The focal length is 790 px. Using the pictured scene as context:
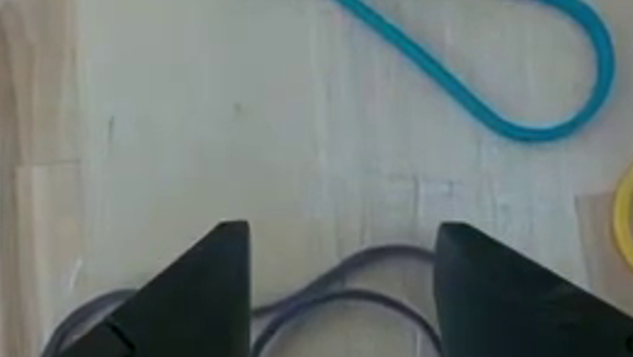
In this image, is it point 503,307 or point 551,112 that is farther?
point 551,112

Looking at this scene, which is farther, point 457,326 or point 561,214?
point 561,214

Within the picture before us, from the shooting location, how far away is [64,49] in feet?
0.483

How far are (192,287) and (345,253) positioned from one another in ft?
0.196

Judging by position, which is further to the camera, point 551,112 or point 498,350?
point 551,112

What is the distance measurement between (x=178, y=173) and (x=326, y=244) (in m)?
0.030

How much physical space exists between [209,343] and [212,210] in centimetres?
7.1

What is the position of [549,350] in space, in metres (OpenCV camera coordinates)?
(0.021, 0.015, 0.074)

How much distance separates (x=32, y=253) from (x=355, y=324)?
60mm

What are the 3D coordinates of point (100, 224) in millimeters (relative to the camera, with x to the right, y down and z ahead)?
(-40, 8, 143)

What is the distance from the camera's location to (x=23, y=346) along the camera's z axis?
14.1 centimetres

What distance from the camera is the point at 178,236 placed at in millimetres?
142

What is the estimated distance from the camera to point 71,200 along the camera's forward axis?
0.471 feet

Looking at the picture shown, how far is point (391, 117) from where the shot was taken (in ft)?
0.467

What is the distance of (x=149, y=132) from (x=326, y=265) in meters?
0.041

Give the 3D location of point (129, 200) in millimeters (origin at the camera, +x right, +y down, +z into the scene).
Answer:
(-34, 4, 143)

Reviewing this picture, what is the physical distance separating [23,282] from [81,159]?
0.081 ft

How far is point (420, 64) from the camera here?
141 mm

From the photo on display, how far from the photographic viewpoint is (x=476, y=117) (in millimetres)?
141

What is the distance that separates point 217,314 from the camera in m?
0.077

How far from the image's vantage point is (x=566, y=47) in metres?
0.142
